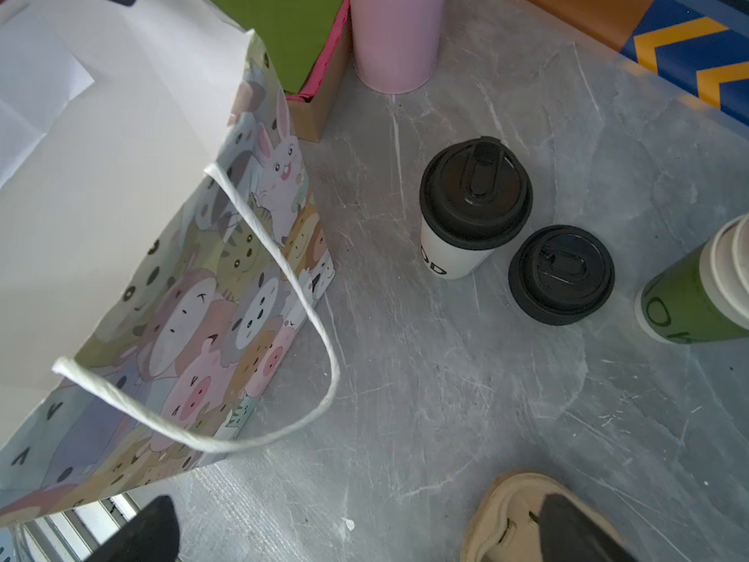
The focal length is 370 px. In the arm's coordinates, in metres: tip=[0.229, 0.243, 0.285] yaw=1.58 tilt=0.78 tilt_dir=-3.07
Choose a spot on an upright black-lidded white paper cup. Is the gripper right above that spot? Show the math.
Upright black-lidded white paper cup: pixel (472, 209)
Spot straight below the gripper: (371, 450)
Offset right in the picture ≈ 0.082 m
Offset up in the picture ≈ 0.166 m
Picture right, in the arm's axes = (cos(yaw), sin(yaw)) = (cos(1.58), sin(1.58)) = (-0.009, 1.000)
Picture up, in the arm's axes = (-sin(yaw), cos(yaw)) = (-1.000, -0.009)
Move = offset right × picture right + offset up × picture up = 0.082 × (-0.009, 1.000) + 0.166 × (-1.000, -0.009) = (-0.167, 0.081) m
New position = tip + move = (0.229, 0.243) + (-0.167, 0.081) = (0.062, 0.324) m
Length of the move = √((-0.167)² + 0.081²) = 0.186 m
Lined up (within 0.02 m)? 0.186 ≥ 0.02, so no
